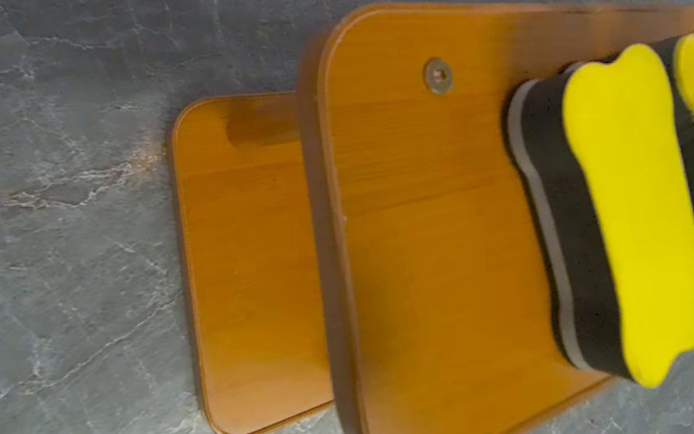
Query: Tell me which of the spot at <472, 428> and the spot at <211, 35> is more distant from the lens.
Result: the spot at <211, 35>
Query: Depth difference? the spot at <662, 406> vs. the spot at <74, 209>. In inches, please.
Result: ~7.6 inches
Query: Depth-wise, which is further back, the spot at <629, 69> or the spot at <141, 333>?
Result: the spot at <141, 333>
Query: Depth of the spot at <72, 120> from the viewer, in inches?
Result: ~8.4 inches
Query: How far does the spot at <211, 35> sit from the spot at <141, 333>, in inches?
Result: ~4.8 inches
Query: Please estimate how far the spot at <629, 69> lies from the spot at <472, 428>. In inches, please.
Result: ~3.3 inches
